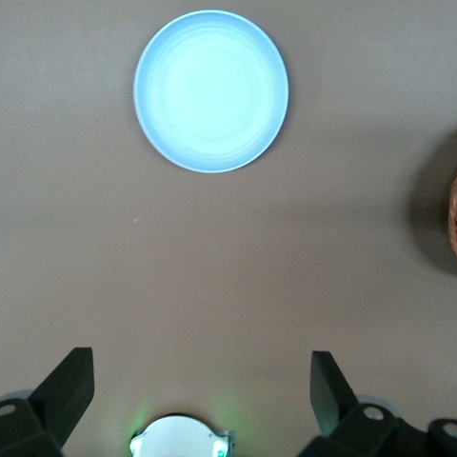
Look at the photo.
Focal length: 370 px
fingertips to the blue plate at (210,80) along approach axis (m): 0.343
